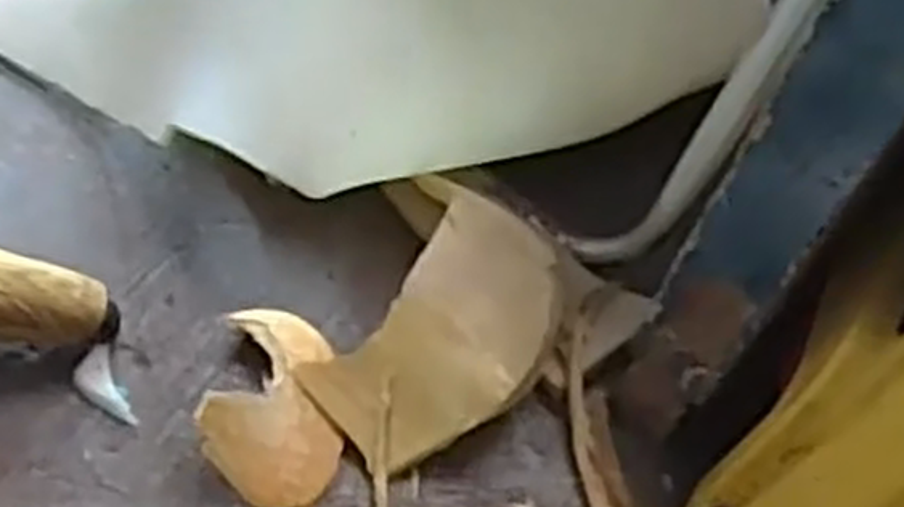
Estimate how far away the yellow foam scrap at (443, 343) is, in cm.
74.4
